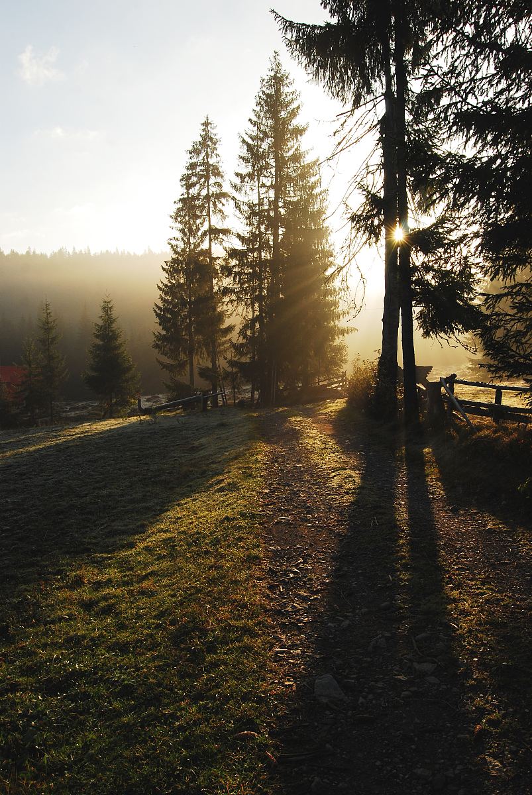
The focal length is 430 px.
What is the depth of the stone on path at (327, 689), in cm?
400.4
